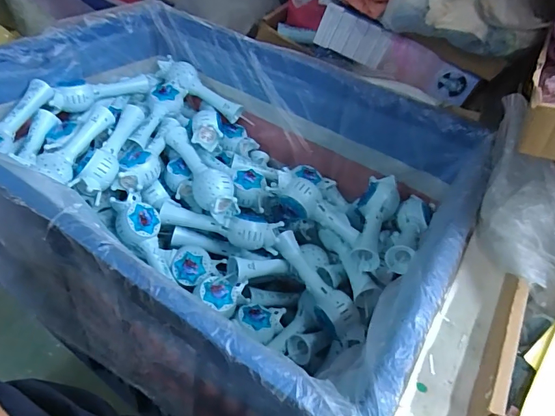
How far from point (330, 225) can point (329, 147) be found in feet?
0.700

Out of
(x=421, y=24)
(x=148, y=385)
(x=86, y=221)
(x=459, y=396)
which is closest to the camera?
(x=459, y=396)

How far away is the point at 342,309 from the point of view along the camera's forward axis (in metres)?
0.705

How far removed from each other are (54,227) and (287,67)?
591mm

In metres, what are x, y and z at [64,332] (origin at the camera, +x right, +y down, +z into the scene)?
(-0.320, 0.187, 0.598)

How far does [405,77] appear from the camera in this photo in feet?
2.824

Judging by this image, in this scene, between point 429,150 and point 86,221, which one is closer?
point 86,221

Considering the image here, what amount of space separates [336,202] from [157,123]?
1.413 ft

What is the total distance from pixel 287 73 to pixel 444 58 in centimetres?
29.9

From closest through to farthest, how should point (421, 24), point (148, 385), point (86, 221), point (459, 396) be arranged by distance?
point (459, 396), point (86, 221), point (148, 385), point (421, 24)

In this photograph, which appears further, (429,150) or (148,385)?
(429,150)

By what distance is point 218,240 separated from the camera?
0.818 m

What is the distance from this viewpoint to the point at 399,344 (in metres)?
0.400

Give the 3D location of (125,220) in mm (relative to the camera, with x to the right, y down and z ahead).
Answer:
(-276, 23, 725)

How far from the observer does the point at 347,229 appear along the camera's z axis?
2.540 ft

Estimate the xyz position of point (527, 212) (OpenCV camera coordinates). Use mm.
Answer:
(279, 4, 496)

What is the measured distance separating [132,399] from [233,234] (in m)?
0.338

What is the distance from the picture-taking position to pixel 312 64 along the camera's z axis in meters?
0.841

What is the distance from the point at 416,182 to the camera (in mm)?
857

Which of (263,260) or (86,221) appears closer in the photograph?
(86,221)

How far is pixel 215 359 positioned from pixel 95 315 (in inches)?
9.79

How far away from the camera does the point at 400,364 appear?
1.268 feet

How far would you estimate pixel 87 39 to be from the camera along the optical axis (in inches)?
32.04
